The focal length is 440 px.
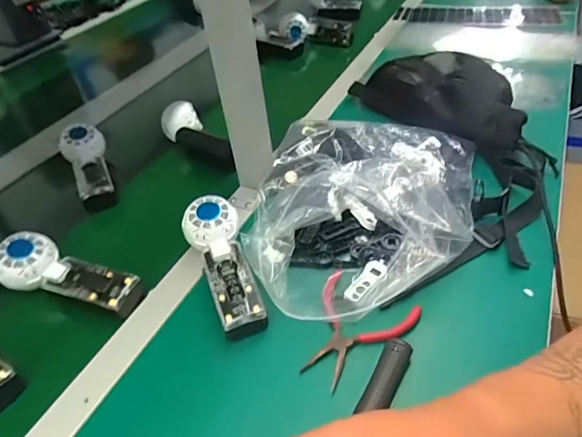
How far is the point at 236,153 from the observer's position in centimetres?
58.7

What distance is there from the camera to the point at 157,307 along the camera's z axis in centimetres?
45.4

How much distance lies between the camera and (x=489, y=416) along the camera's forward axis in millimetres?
249

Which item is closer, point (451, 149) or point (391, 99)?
point (451, 149)

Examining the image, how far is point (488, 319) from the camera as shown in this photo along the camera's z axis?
43.9 cm

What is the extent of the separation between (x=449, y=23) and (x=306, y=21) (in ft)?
1.076

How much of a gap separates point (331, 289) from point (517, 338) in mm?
184

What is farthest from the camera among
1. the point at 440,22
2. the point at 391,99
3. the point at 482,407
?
the point at 440,22

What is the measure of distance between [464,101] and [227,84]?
0.300 metres

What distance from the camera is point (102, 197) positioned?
0.607 meters

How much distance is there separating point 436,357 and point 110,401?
1.011 ft

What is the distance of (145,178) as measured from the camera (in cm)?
67.3

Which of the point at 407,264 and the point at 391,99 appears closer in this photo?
the point at 407,264

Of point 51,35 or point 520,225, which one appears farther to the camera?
point 51,35

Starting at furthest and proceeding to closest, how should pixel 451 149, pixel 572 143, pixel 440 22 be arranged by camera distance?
pixel 572 143 → pixel 440 22 → pixel 451 149

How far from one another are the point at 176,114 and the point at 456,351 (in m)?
0.519

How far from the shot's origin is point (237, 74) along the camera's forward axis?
1.701ft

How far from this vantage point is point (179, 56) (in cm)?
110.8

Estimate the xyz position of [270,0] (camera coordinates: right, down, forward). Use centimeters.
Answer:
(-6.6, -70.9, 143.7)

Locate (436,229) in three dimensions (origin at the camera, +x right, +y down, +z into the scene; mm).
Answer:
(162, 13, 494)

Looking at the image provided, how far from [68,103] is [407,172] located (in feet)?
3.455

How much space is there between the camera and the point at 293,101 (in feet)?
3.320

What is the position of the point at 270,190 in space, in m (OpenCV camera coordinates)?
(-0.027, -0.037, 0.579)
